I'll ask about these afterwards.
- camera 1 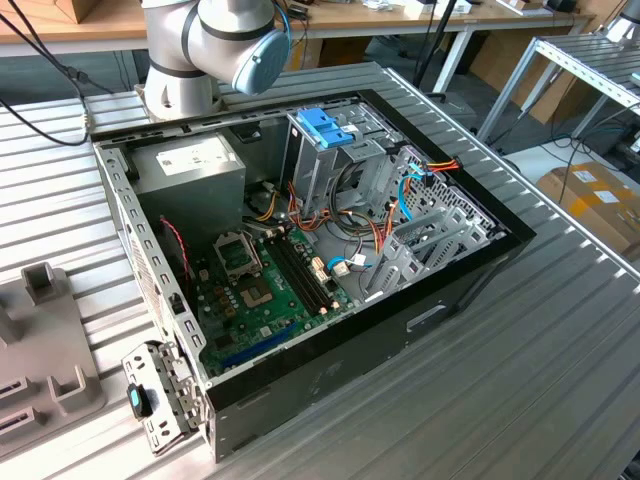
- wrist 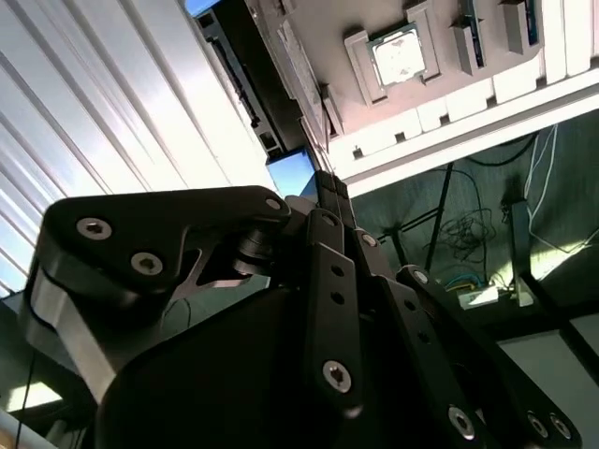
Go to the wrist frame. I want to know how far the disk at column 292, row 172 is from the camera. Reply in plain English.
Approximately 7.0 in.
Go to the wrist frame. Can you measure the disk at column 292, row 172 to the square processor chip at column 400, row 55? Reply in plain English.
That's roughly 6.4 in.
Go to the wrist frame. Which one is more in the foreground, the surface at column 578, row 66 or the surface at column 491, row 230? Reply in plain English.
Looks like the surface at column 578, row 66.
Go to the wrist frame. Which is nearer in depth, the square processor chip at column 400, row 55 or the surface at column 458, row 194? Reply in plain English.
The square processor chip at column 400, row 55 is closer to the camera.
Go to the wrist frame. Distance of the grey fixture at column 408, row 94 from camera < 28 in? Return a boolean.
True
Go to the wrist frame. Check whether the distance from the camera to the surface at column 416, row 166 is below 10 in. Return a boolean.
False
